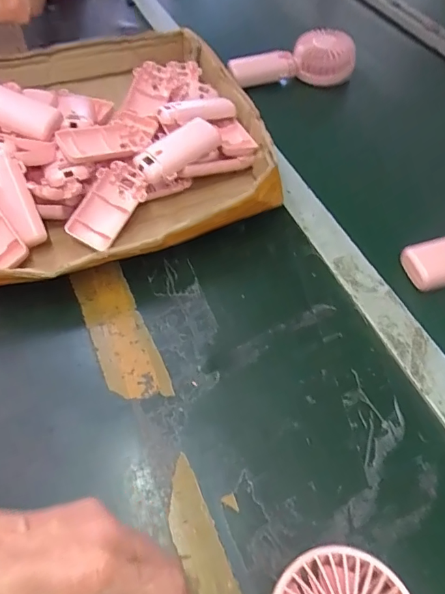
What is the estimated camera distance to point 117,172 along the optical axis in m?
0.474

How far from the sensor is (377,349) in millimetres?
400

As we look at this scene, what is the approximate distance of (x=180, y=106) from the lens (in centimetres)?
53.0

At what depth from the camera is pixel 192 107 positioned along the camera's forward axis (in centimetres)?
53.3

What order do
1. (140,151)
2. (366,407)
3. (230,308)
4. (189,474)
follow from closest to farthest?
(189,474), (366,407), (230,308), (140,151)

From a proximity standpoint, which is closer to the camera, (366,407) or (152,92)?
(366,407)

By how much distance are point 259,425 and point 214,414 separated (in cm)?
3.7

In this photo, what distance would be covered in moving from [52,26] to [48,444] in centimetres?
88.7

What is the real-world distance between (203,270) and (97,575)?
0.300 metres

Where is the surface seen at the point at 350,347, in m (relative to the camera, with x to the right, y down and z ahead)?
(0.114, 0.045, 0.402)

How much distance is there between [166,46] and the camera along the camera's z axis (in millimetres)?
669

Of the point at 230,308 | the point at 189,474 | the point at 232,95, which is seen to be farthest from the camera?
the point at 232,95

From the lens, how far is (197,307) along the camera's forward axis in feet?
1.420

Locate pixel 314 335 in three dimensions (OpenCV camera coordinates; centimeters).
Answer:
(8.4, 3.5, 41.3)

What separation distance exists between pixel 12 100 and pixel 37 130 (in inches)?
1.59

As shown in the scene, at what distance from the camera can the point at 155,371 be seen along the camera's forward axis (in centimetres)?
38.8

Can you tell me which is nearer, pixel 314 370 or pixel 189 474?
pixel 189 474

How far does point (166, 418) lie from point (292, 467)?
10.5 centimetres

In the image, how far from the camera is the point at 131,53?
66.8 cm

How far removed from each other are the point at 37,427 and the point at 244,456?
16.8 centimetres

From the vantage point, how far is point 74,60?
64.4cm

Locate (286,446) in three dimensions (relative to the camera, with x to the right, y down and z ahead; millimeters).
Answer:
(50, 117, 352)

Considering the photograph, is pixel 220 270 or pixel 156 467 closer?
pixel 156 467
